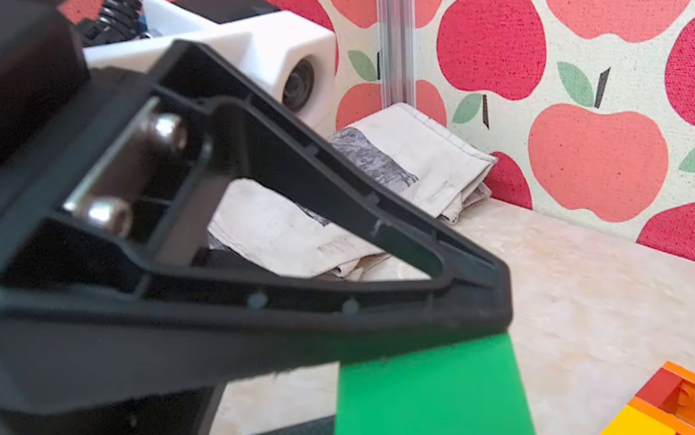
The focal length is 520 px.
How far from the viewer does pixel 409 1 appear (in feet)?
2.50

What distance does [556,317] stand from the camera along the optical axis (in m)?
0.45

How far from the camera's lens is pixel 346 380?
0.10m

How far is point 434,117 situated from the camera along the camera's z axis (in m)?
0.78

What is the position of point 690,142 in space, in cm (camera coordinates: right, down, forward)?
(36.9, -7.6, 50.3)

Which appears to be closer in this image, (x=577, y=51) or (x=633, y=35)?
(x=633, y=35)

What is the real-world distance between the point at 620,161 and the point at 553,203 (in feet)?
0.36

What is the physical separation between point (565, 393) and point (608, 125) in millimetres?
342

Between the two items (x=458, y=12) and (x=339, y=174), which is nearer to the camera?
(x=339, y=174)

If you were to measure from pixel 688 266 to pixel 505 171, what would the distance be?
27.1 centimetres

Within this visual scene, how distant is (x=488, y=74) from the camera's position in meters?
0.69

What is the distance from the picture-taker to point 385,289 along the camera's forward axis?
10.4 centimetres

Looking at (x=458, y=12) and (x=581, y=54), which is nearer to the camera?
(x=581, y=54)

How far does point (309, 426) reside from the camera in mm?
122

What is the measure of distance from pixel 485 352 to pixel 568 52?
578 millimetres

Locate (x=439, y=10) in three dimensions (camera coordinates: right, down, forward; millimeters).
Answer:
(134, -271, 725)

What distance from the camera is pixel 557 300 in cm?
47.0
